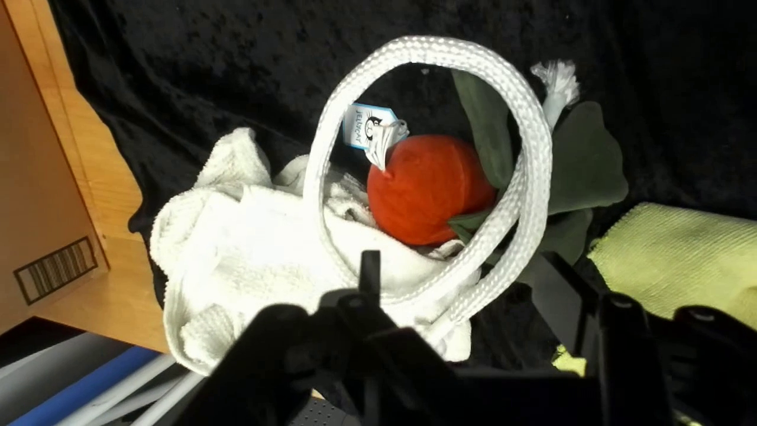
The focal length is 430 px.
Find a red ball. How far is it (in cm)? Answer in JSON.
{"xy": [423, 189], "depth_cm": 25.2}
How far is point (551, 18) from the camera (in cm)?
25.6
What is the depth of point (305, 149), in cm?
33.8
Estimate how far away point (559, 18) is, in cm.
25.5
